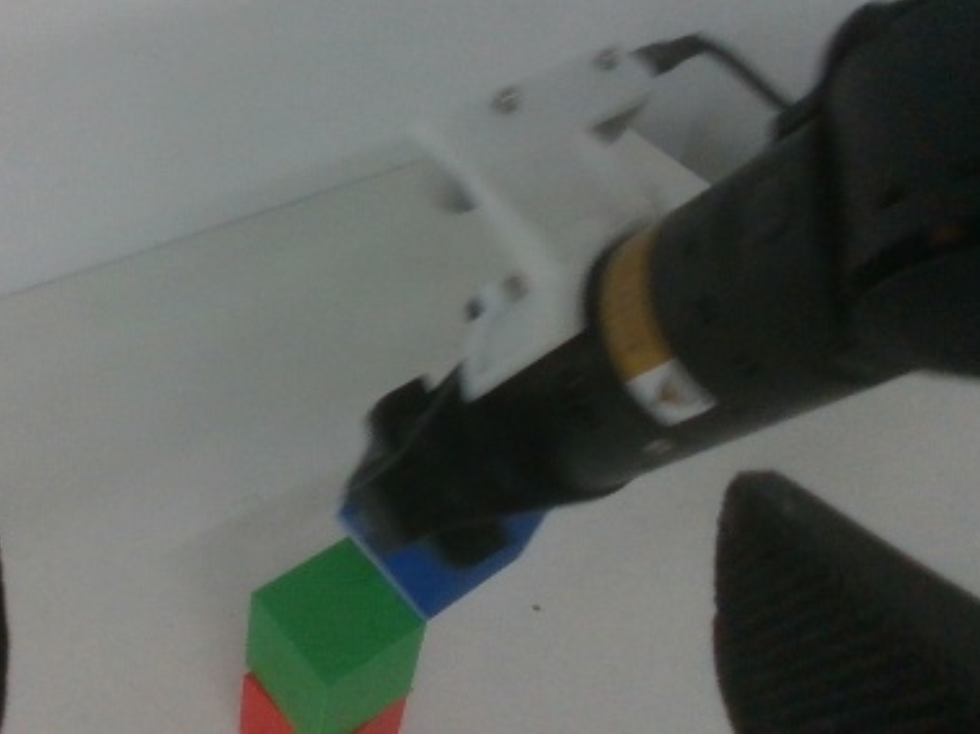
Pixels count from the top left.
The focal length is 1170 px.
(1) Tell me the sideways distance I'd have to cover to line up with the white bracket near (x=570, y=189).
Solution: 5.8cm right
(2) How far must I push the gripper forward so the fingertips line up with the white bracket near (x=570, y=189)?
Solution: around 18.0cm
